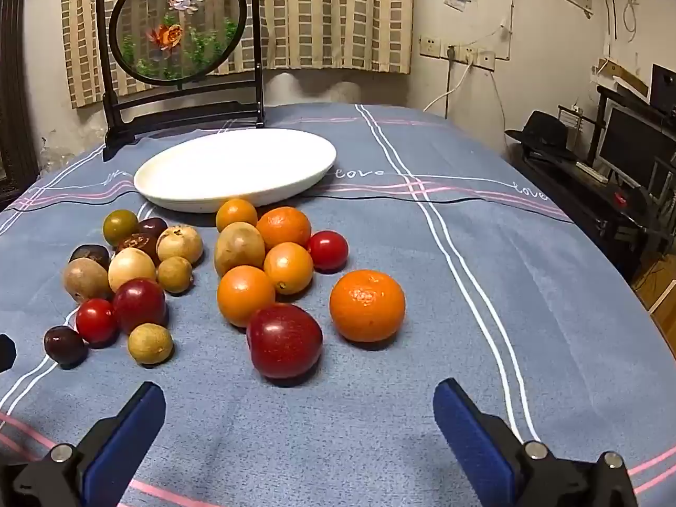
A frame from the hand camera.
| the tangerine @ (364, 302) vs the white oval plate nearer | tangerine |
| gripper opening for the tangerine @ (364, 302) (inches) | 1.7 |
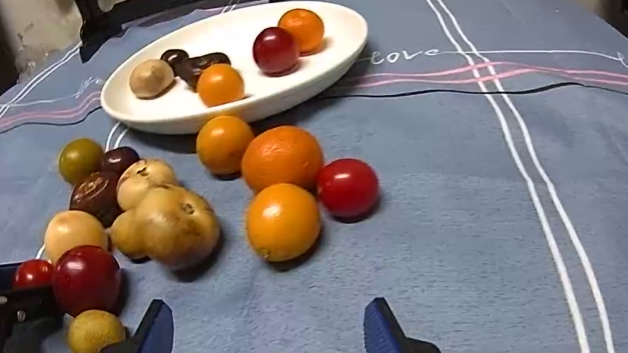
| the small red fruit @ (348, 186) vs the white plate nearer | small red fruit |
| gripper opening for the small red fruit @ (348, 186) (inches) | 1.2 |
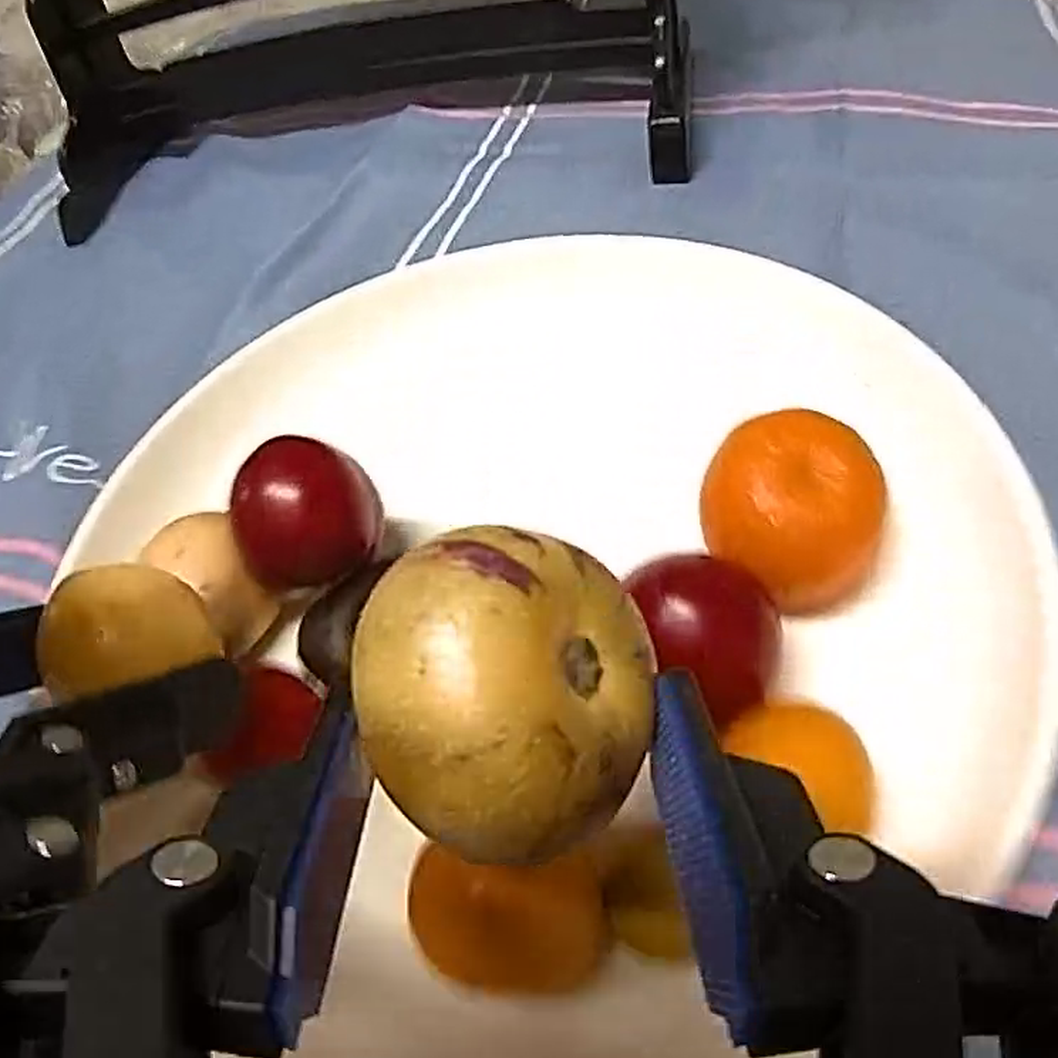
| the red tomato @ (280, 711) vs the smaller orange @ (794, 737) nearer | smaller orange |
| gripper opening for the pale round fruit @ (501, 666) (inches) | 1.5 |
